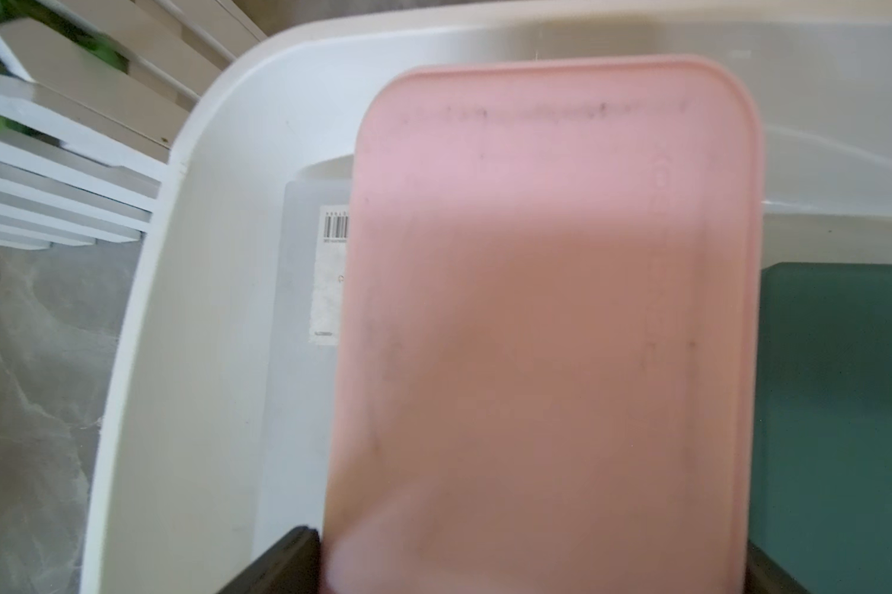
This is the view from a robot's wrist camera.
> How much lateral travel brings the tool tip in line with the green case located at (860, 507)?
5 in to the right.
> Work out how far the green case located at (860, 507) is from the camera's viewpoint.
6 in.
